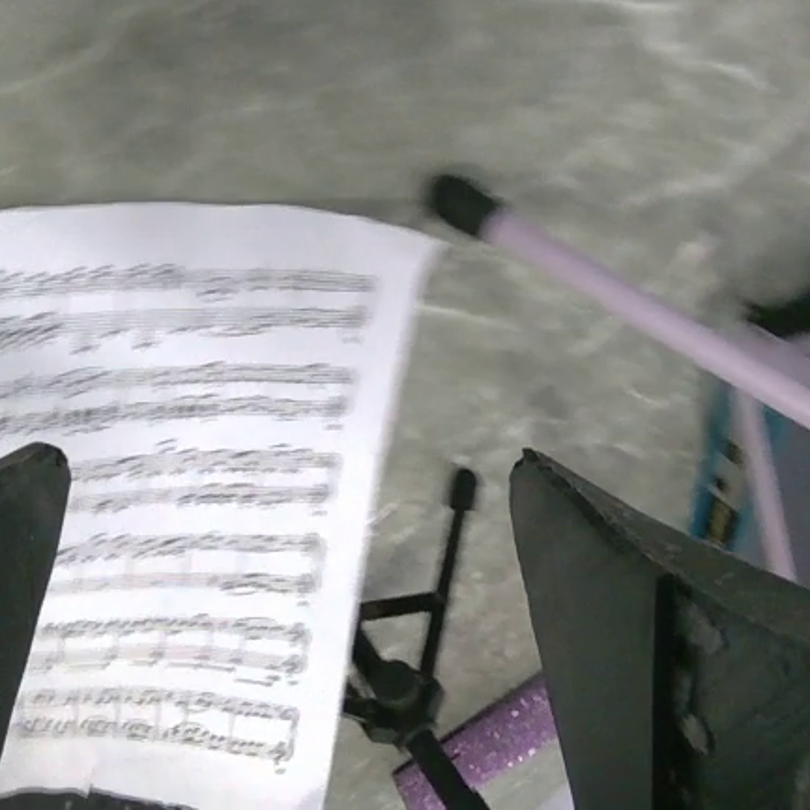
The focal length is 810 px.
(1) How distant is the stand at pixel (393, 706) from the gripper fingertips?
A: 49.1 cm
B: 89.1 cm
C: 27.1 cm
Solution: C
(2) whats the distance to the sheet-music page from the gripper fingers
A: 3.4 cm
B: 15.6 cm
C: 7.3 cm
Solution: B
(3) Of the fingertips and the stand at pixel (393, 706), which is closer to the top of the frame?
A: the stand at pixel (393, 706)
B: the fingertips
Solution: B
